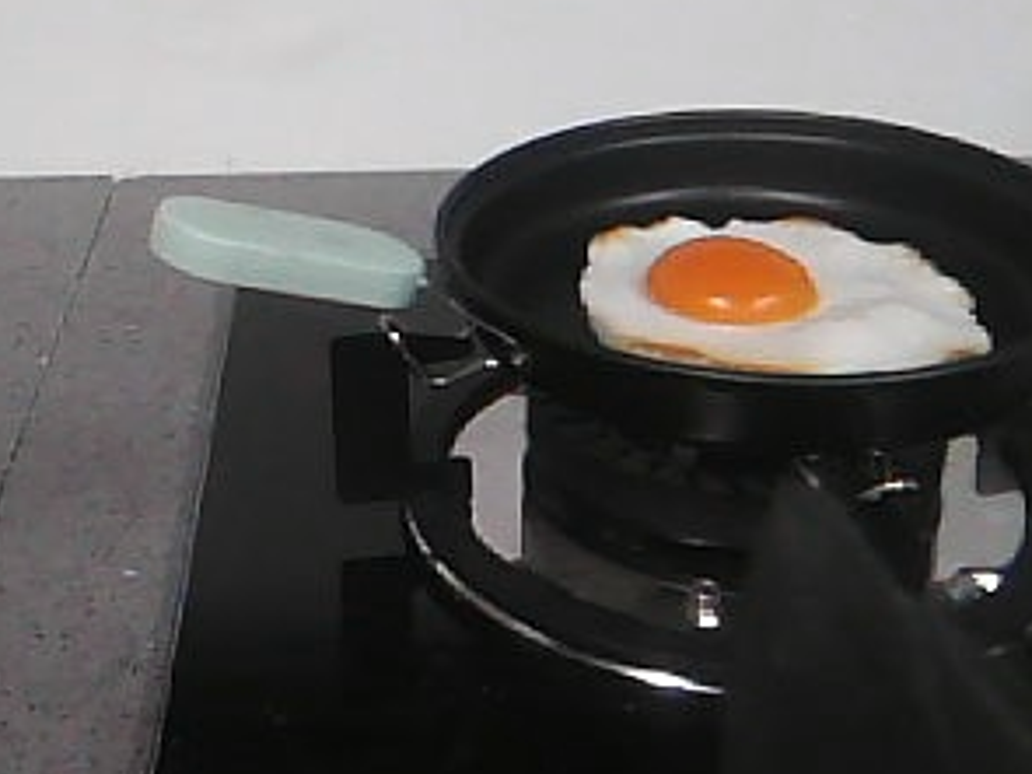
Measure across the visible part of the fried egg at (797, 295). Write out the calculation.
Physical size ≈ 9.7 cm
Edges: (582, 295), (970, 295)
Size in pixels = 970 − 582 = 388 px
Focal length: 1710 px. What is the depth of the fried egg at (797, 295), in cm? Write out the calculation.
Depth = focal length × physical size ÷ size in pixels = 1710 × 9.7 ÷ 388 = 42.8 cm
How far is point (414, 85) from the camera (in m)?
0.723
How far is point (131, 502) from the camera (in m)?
0.503
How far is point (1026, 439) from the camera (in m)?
0.491
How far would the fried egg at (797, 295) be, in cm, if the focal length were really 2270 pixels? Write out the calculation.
Depth = focal length × physical size ÷ size in pixels = 2270 × 9.7 ÷ 388 = 56.8 cm
